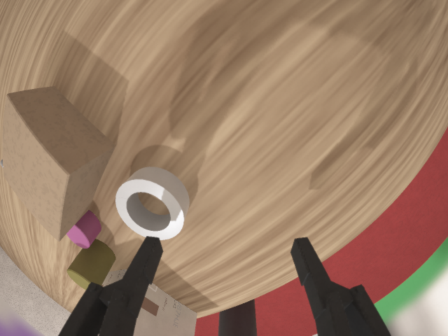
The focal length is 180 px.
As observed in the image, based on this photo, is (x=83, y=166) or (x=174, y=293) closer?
(x=83, y=166)

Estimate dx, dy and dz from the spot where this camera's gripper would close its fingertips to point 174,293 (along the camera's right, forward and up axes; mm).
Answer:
(-63, 88, -111)

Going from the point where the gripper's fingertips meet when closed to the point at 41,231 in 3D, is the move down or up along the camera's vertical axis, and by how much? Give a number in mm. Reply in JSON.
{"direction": "down", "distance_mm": 51}

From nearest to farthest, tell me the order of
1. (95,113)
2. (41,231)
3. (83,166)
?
1. (83,166)
2. (95,113)
3. (41,231)

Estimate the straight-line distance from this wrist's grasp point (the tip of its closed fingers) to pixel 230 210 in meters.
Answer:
0.034

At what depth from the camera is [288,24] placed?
0.257 feet

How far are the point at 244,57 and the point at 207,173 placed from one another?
7.4cm

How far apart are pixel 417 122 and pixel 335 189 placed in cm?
10.7

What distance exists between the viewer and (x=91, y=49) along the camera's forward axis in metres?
0.083

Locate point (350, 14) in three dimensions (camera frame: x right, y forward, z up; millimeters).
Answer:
(83, 69, 101)

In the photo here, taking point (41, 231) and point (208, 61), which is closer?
point (208, 61)

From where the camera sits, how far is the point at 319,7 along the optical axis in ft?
0.231

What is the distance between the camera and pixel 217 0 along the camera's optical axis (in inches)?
2.91

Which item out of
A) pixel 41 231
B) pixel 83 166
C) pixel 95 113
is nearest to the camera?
pixel 83 166

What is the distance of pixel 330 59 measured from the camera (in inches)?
3.32

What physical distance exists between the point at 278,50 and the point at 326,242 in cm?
16.0

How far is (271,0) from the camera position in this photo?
0.072 metres

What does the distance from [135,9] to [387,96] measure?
182mm

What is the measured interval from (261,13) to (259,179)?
104 mm

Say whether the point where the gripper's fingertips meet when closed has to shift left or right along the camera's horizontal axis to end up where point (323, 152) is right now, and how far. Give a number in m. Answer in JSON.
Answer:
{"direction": "right", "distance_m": 0.064}

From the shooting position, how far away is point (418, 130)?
9.4 cm

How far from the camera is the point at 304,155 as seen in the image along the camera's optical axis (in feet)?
0.361

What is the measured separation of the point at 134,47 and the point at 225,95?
6.5 cm

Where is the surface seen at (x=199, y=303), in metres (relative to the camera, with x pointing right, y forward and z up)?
(-0.033, 0.193, -0.178)

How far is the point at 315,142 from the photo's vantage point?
4.18 inches

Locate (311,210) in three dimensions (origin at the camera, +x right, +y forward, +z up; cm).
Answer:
(6.7, 12.7, -3.3)

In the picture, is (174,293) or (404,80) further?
(174,293)
